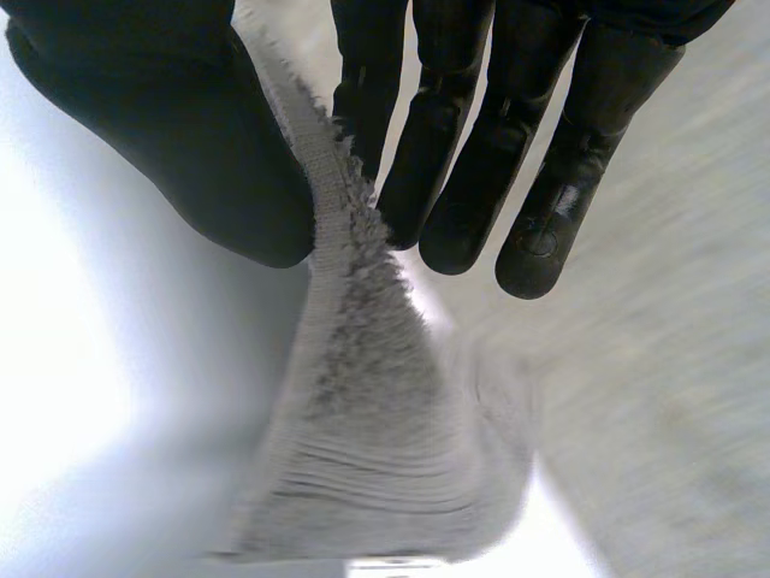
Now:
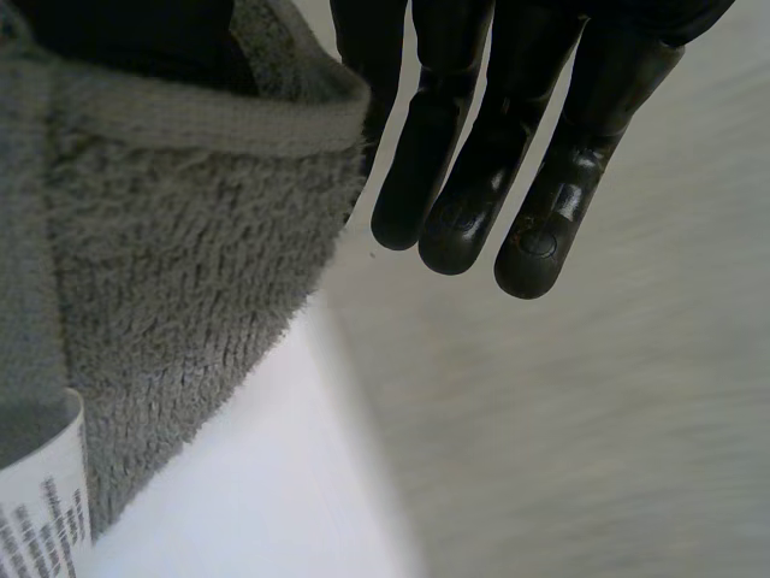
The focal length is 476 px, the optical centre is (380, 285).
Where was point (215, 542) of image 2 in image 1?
out of view
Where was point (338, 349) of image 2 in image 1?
[560, 490]
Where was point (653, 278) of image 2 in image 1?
out of view
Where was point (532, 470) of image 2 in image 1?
out of view
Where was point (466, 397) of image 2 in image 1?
[743, 539]
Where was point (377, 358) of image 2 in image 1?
[608, 495]
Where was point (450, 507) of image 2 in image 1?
out of view
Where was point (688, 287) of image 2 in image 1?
out of view
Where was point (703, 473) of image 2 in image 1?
out of view
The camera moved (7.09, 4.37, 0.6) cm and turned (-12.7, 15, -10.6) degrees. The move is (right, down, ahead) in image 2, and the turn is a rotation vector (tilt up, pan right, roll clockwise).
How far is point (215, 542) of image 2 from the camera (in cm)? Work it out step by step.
Match in image 1: out of view, so can't triangulate
Estimated depth ≈ 37.2 cm
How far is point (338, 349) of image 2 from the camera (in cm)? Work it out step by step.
Match in image 1: (560, 490)
Lens distortion: small
Corrected for the turn = (560, 490) rotated by (12.7, -15, 10.6) degrees = (394, 382)
Disparity in x = 394 − 338 = 56 px
Pixels from centre = 394 − 380 = 14 px
Depth = (focal length × move right − pixels from centre × move ahead) / disparity = (476 × 7.09 − 14 × 0.6) / 56 = (3374.84 − 8.4) / 56 = 3366.44 / 56 = 60.1 cm
